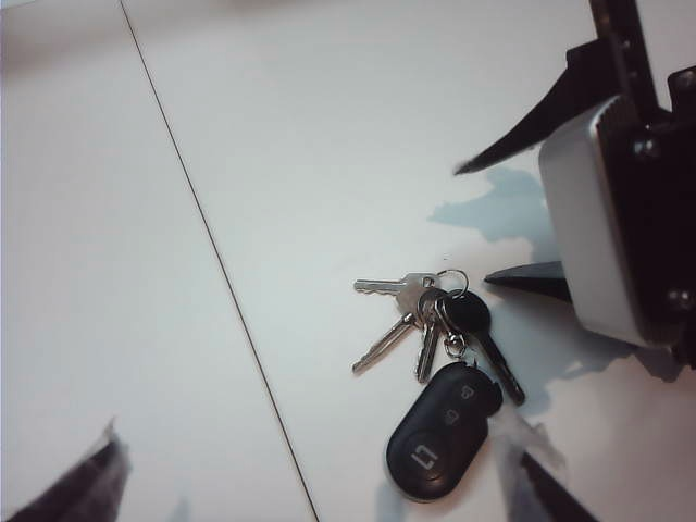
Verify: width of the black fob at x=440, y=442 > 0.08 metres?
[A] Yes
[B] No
B
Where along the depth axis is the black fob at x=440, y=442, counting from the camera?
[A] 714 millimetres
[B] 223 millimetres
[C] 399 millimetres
B
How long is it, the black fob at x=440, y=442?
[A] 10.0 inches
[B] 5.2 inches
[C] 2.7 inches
C
